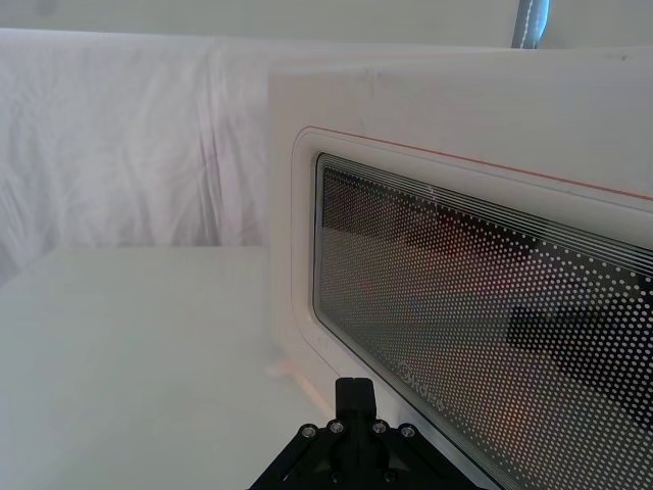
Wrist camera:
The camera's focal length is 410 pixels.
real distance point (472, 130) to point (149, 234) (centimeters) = 64.6
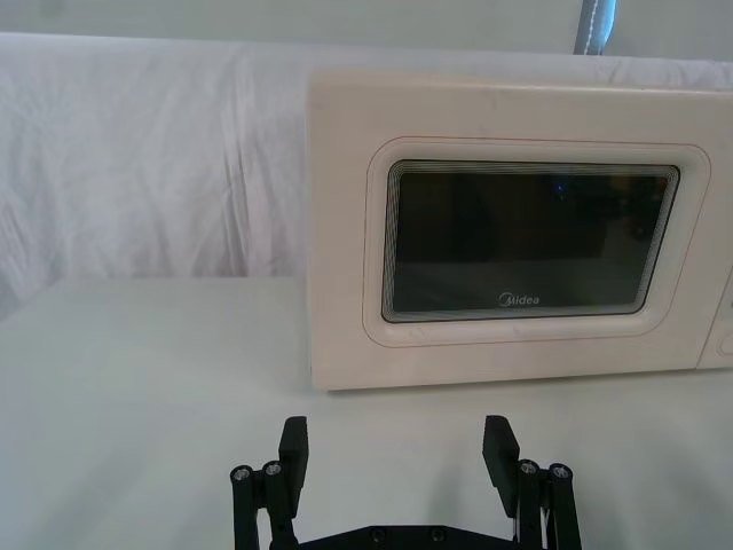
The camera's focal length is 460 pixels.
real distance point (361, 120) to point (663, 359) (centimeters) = 35.1
